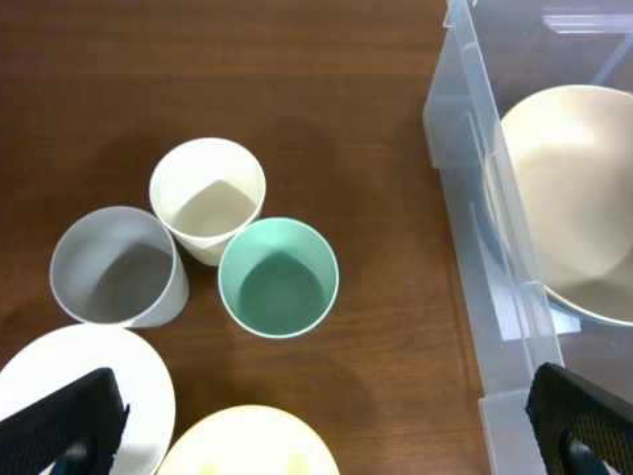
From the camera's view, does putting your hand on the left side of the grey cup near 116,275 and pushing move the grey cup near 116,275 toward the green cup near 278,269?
yes
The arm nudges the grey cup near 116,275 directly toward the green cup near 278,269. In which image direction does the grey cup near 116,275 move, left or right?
right
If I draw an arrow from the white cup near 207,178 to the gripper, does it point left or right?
right
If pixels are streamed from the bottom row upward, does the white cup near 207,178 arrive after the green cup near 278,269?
yes
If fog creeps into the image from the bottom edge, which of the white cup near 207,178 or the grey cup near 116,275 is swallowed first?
the grey cup
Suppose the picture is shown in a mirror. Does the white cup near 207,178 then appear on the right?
yes
